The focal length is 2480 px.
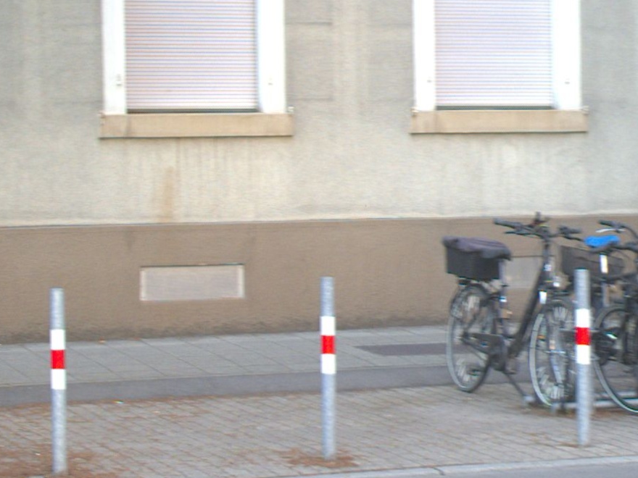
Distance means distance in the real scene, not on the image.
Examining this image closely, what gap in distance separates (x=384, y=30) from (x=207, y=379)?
411cm

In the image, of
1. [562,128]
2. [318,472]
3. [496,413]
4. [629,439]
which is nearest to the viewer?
[318,472]

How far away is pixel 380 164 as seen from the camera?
1960cm

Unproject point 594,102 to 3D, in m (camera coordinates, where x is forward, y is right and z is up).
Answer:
(20.12, 2.23, 1.10)

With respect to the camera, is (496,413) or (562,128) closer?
(496,413)

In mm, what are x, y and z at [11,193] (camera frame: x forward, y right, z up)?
(18704, -2307, 342)

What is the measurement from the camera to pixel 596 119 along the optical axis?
20.1 m

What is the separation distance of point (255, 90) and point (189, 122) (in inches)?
26.1

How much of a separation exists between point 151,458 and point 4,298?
5622mm

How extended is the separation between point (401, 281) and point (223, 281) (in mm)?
1430

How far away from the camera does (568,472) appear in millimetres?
12680

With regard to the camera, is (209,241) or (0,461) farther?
(209,241)

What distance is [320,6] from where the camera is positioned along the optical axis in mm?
19394

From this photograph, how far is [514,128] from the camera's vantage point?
65.1ft

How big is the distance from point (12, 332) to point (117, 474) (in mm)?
6153

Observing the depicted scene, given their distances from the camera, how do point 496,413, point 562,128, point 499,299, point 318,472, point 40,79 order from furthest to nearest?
point 562,128
point 40,79
point 499,299
point 496,413
point 318,472

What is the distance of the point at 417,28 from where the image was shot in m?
19.6

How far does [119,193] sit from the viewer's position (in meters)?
18.9

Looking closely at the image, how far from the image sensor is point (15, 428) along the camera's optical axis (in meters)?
14.7

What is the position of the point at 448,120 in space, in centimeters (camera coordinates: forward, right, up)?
(1970, 103, 94)

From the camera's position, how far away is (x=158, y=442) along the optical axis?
14.0m

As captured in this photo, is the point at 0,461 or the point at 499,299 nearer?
the point at 0,461

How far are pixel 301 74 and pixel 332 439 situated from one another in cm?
588
